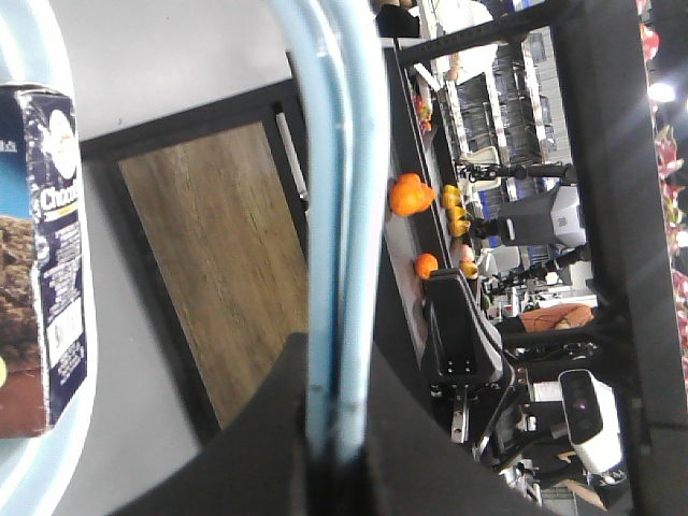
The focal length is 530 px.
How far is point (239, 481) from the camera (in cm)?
6.4
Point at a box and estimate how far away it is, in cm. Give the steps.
Location: (41, 300)
Opposite edges: (43, 89), (43, 431)
Span in the image = 431 - 89 = 342 px
True span ~ 13.9 cm
Depth = focal length * true span / span in the image = 530 * 13.9 / 342 = 21.5 cm
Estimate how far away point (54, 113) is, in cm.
22.0
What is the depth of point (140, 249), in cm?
131.5
